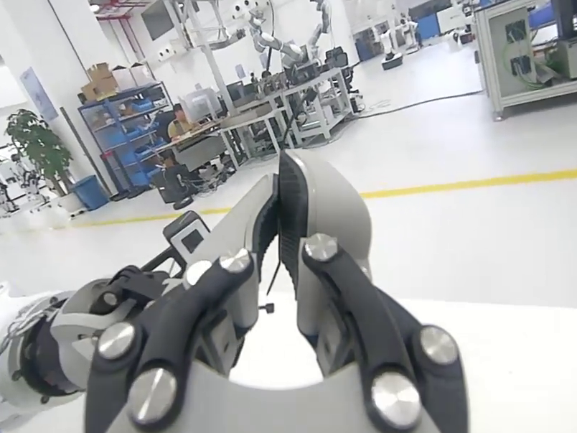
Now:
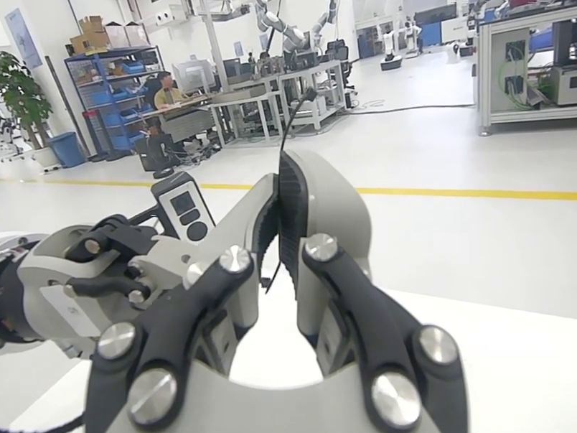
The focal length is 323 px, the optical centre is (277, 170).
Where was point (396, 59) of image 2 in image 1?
[397, 56]
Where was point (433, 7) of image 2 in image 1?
[426, 0]
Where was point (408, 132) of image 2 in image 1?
[419, 128]
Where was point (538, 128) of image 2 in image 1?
[554, 105]
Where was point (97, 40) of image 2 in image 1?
[105, 85]
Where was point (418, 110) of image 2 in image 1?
[426, 104]
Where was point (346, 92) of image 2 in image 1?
[351, 97]
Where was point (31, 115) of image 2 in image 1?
[53, 164]
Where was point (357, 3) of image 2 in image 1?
[349, 9]
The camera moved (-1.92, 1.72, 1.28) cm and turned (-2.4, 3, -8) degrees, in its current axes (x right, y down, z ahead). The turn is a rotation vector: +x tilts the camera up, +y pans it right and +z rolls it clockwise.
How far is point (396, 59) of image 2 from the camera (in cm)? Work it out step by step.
Match in image 1: (397, 56)
Lens distortion: small
Without the rotation = (397, 56) rotated by (2.4, -3, 8) degrees = (395, 60)
Disparity in x = 395 - 396 = -1 px, too small to triangulate
Estimated depth: about 624.3 cm
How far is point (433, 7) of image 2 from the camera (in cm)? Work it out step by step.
Match in image 1: (426, 0)
Lens distortion: small
Without the rotation = (426, 0) rotated by (2.4, -3, 8) degrees = (432, 8)
Disparity in x = 432 - 433 = -1 px, too small to triangulate
Estimated depth: about 606.2 cm
